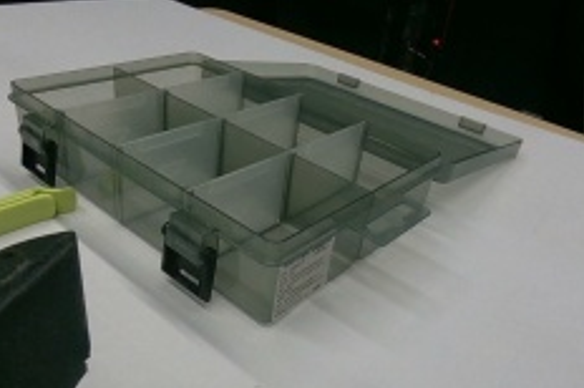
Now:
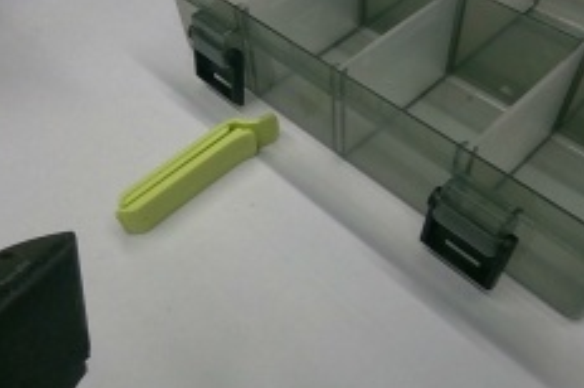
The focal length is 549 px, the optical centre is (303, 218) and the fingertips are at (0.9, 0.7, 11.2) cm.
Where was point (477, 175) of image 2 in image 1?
[194, 210]
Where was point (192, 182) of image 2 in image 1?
out of view
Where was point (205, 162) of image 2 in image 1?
[7, 210]
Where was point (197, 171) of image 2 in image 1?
out of view
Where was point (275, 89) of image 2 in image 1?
[84, 181]
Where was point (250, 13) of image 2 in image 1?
[66, 115]
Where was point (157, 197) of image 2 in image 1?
out of view
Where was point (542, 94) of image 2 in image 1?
[256, 177]
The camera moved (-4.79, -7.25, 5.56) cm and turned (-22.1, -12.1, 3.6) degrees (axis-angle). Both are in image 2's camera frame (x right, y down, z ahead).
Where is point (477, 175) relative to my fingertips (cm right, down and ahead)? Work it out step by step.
In image 1: (194, 210)
Lens distortion: small
Corrected for the turn = (194, 210) rotated by (22.1, 12.1, -3.6) degrees = (301, -9)
Shift in y = -9 - 175 = -184 px
Pixels from centre = -9 - 218 = -227 px
Depth = (focal length × move down - pixels from centre × move ahead) / shift = (549 × (-7.25) - (-227) × 5.56) / (-184) = (-3980.25 - (-1262.12)) / (-184) = -2718.13 / (-184) = 14.8 cm
Right of the camera = (x - centre x) × depth / focal length = (477 - 303) × 14.8 / 549 = 4.7 cm
Down from the camera = (y - centre y) × depth / focal length = (175 - 218) × 14.8 / 549 = -1.2 cm
From the fingertips = (right, down, depth) - fingertips = (4.7, -1.2, 14.8) - (0.9, 0.7, 11.2) = (3.8, -1.9, 3.6) cm
Between the fingers? no
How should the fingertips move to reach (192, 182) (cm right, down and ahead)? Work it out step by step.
In image 1: out of view, so can't triangulate
Estimated depth ≈ 19.2 cm
Right of the camera = (x - centre x) × depth / focal length = (192 - 303) × 19.2 / 549 = -3.9 cm
Down from the camera = (y - centre y) × depth / focal length = (182 - 218) × 19.2 / 549 = -1.3 cm
From the fingertips = (right, down, depth) - fingertips = (-3.9, -1.3, 19.2) - (0.9, 0.7, 11.2) = (-4.8, -2.0, 8.0) cm
Between the fingers? no
